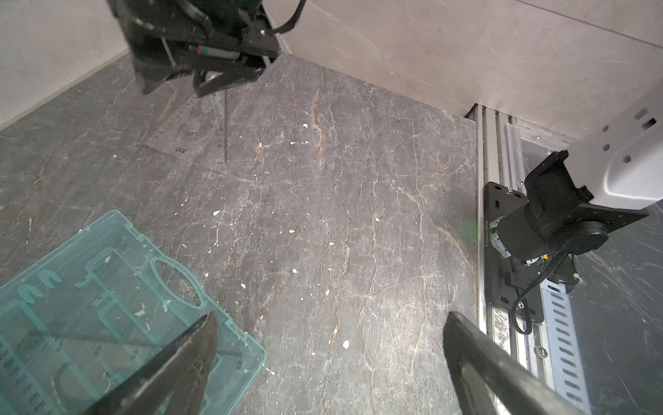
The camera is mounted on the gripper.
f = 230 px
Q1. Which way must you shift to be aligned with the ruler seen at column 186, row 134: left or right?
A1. Left.

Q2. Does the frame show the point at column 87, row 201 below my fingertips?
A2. No.

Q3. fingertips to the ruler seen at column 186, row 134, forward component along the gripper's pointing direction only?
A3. 31.2 centimeters.

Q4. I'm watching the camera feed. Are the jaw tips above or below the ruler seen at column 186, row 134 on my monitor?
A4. Below.

